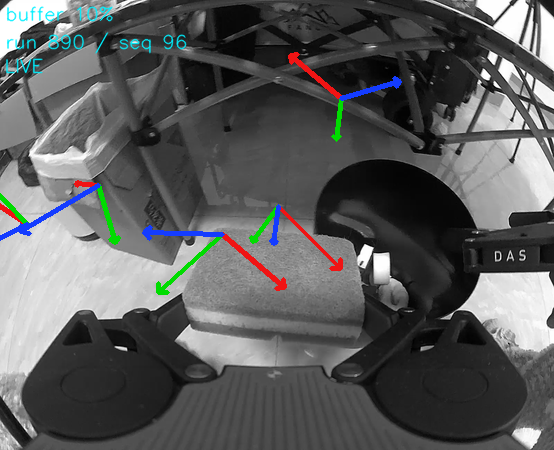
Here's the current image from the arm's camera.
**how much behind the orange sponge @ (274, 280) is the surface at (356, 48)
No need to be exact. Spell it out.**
Seventy-four millimetres.

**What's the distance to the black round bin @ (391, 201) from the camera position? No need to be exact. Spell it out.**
Three hundred seventy-two millimetres.

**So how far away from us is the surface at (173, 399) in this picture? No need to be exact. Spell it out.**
Forty-six millimetres.

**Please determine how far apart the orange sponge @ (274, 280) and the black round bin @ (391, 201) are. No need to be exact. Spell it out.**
Three hundred eight millimetres.

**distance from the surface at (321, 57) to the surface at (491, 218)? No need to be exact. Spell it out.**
Seven hundred thirty-two millimetres.

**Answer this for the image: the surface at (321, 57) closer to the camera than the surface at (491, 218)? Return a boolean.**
True

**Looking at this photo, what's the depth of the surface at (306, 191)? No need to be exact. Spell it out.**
Six hundred fifty-four millimetres.

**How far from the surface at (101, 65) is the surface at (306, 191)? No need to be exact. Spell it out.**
Seven hundred thirty-five millimetres.

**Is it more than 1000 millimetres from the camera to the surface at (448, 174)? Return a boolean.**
False

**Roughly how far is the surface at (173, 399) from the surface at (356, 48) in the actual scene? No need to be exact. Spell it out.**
Three hundred millimetres.

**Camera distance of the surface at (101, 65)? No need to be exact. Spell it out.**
Five hundred twenty-three millimetres.

